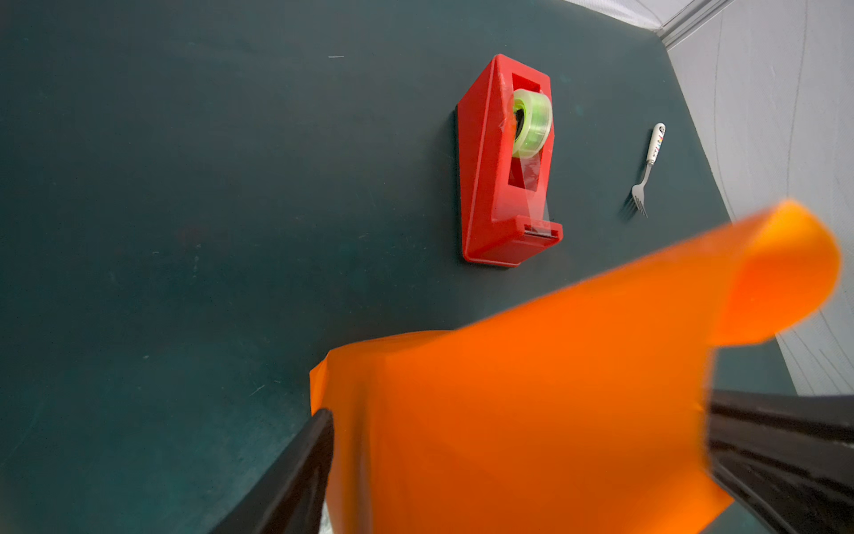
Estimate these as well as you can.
The width of the red tape dispenser @ (489, 185) is 7.7 cm.
In the comparison between the red tape dispenser @ (489, 185) and the fork @ (647, 170), the closer to the camera is the red tape dispenser.
Measured in 3D, the distance from the fork @ (647, 170) to the red tape dispenser @ (489, 185) is 31.5 cm.
